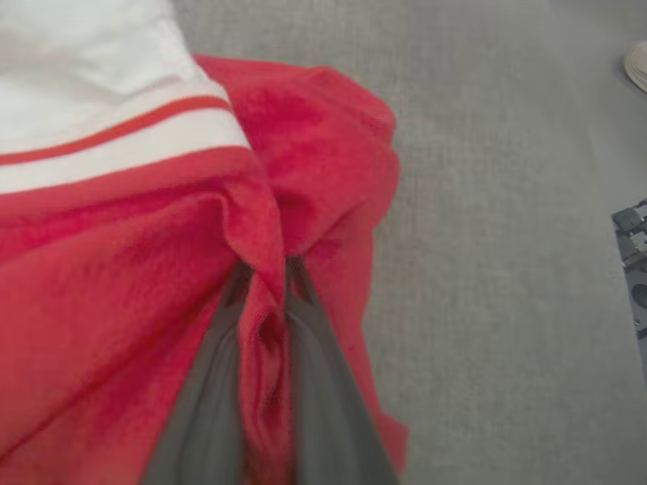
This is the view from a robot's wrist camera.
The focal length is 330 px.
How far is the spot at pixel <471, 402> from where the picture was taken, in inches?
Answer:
4.8 inches.
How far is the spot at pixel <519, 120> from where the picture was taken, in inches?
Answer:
7.0 inches.
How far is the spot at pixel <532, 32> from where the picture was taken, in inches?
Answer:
8.1 inches.
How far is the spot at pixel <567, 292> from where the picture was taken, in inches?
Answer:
5.8 inches.
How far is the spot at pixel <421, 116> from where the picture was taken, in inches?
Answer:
6.5 inches.
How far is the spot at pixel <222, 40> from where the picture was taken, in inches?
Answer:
6.5 inches.
